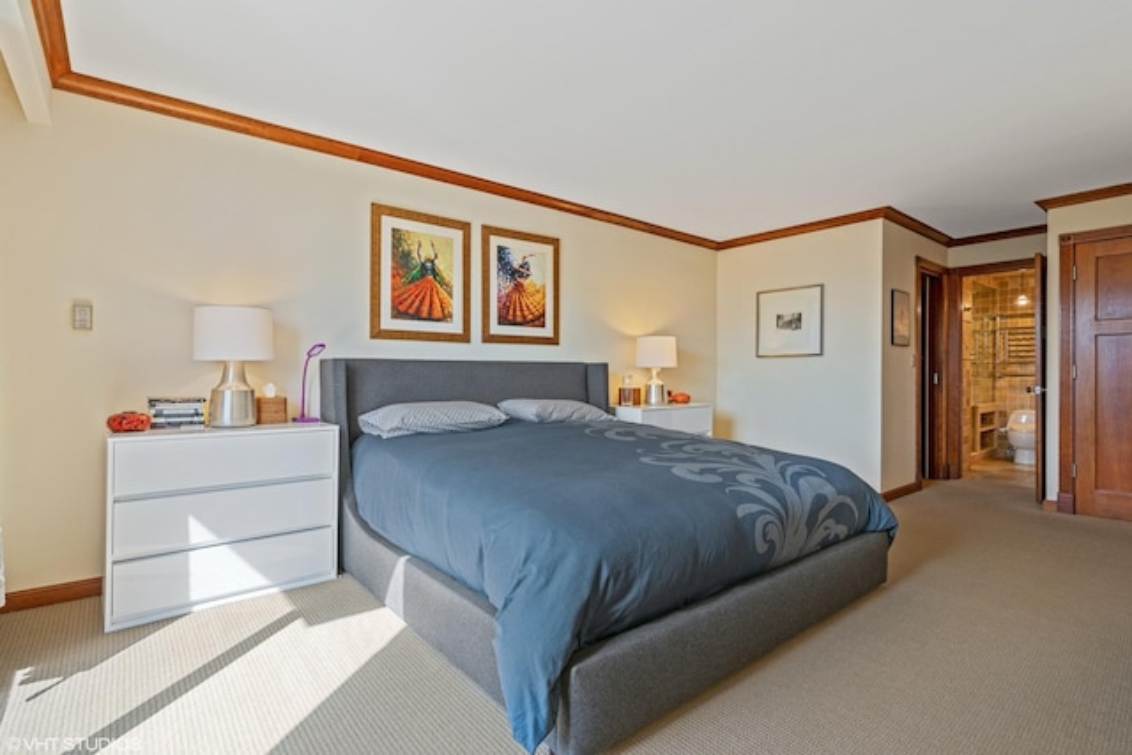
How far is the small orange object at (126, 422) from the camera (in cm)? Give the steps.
Endpoints: (106, 423), (151, 420)
Physical size ≈ 19.5 cm
Size in pixels = √((151 - 106)² + (423 - 420)²) = 45 px
Focal length ≈ 570 px
Depth = focal length · physical size / size in pixels = 570 · 19.5 / 45 = 247.0 cm
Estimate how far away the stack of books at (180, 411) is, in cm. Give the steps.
Endpoints: (148, 413), (206, 412)
Physical size ≈ 26.2 cm
Size in pixels = √((206 - 148)² + (413 - 412)²) = 58 px
Depth = focal length · physical size / size in pixels = 570 · 26.2 / 58 = 257.5 cm
